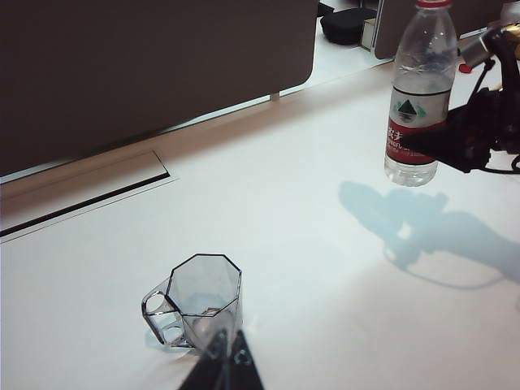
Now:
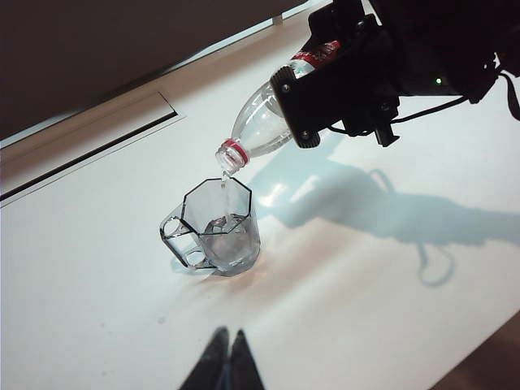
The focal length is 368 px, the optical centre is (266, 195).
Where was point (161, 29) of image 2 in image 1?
[164, 94]
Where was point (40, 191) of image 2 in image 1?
[15, 241]
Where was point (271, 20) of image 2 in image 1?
[269, 96]
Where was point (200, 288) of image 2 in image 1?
[173, 368]
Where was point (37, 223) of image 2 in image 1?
[7, 277]
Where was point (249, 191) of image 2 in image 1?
[239, 271]
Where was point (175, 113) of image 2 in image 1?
[167, 174]
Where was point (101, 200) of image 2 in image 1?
[79, 258]
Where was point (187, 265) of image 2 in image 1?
[163, 342]
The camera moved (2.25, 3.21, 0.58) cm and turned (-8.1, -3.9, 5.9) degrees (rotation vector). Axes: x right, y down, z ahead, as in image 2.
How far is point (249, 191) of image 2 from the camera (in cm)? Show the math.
Match in image 1: (239, 271)
Lens distortion: small
Without the rotation = (239, 271) rotated by (8.1, 3.9, -5.9) degrees = (270, 219)
Shift in y = 219 - 191 = 28 px
Pixels from centre = 219 - 195 = 24 px
Depth = (focal length * move down - pixels from centre * move ahead) / shift = (368 * 3.21 - 24 * 0.58) / 28 = (1181.28 - 13.92) / 28 = 1167.36 / 28 = 41.7 cm
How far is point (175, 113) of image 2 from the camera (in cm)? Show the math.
Match in image 1: (167, 174)
Lens distortion: small
Without the rotation = (167, 174) rotated by (8.1, 3.9, -5.9) degrees = (188, 131)
Shift in y = 131 - 113 = 18 px
Pixels from centre = 131 - 195 = -64 px
Depth = (focal length * move down - pixels from centre * move ahead) / shift = (368 * 3.21 - (-64) * 0.58) / 18 = (1181.28 - (-37.12)) / 18 = 1218.4 / 18 = 67.7 cm
